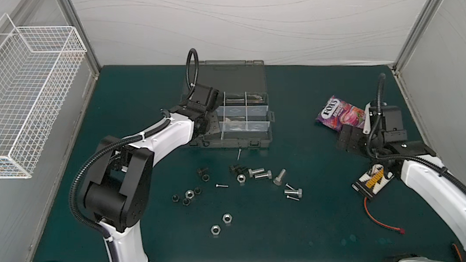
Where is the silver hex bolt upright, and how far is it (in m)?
(277, 181), 0.927 m
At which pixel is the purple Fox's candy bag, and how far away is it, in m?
(337, 113), 1.068 m
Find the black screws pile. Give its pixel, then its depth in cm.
(237, 168), 95.6 cm
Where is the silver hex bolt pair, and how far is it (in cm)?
(290, 192), 91.8 cm
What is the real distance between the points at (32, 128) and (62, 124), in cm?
56.3
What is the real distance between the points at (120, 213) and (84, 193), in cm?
7.2
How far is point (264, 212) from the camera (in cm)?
88.4
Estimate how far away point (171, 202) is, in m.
0.893
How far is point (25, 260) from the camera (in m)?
0.848
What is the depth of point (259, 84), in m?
1.171
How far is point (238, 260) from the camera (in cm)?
80.4
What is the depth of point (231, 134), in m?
1.052
